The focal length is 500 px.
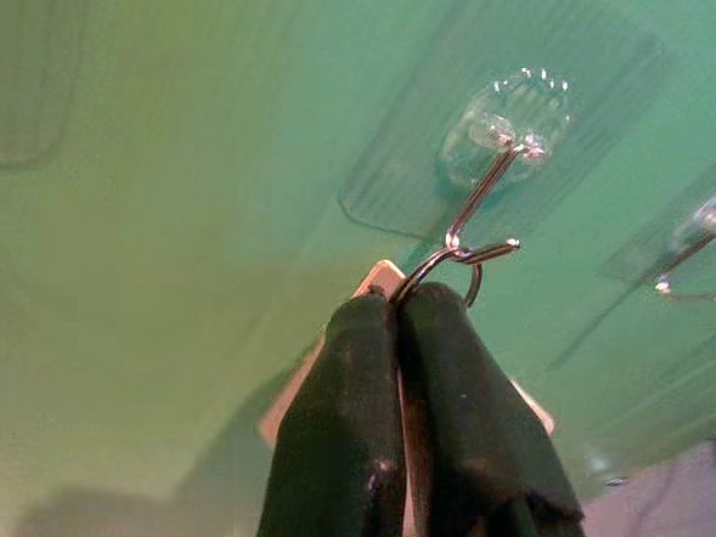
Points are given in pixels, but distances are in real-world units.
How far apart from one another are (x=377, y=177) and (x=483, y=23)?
0.110ft

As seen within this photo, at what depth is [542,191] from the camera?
0.376 ft

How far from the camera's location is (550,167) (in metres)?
0.110

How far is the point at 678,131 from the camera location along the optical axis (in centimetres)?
11.3

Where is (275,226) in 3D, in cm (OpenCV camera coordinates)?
(-1.7, -0.9, 10.2)

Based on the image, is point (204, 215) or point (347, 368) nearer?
point (347, 368)

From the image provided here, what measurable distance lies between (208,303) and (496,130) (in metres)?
0.073

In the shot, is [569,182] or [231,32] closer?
[231,32]

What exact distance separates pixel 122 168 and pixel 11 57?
2.2 centimetres

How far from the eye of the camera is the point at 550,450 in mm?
67

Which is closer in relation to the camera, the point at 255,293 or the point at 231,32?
the point at 231,32

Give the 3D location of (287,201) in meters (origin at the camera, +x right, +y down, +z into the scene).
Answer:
(-0.014, -0.013, 0.098)

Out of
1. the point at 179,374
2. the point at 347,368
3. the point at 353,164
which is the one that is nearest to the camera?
the point at 347,368

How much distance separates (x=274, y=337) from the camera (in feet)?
0.415

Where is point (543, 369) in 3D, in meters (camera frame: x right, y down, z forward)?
(0.068, 0.037, 0.183)

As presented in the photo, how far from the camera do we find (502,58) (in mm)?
89

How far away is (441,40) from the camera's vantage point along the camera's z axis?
8.4cm

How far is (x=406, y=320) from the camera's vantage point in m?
0.091

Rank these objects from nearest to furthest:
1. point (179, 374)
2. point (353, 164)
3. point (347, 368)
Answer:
point (347, 368)
point (353, 164)
point (179, 374)

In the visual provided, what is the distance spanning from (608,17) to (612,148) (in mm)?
32

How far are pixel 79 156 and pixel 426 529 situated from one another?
0.079 m

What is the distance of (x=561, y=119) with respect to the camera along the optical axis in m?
0.102

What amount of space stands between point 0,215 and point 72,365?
45 mm
